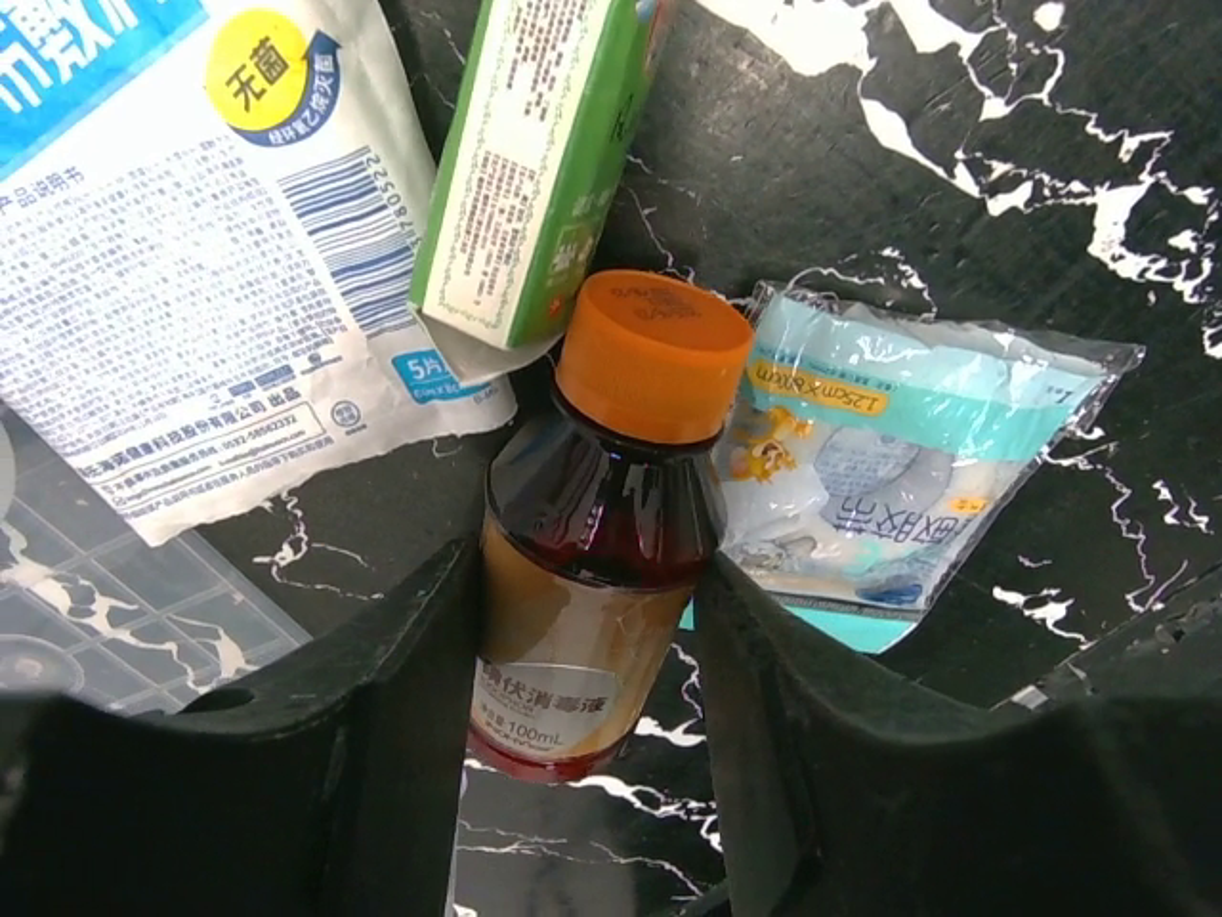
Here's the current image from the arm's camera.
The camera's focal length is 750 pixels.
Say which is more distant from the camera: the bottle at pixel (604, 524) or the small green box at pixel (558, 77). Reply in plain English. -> It's the bottle.
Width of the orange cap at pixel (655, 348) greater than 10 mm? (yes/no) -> yes
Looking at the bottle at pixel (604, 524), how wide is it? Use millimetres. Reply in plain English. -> My estimate is 39 mm.
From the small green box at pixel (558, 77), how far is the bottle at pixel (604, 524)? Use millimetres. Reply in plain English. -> Best guess: 63 mm.
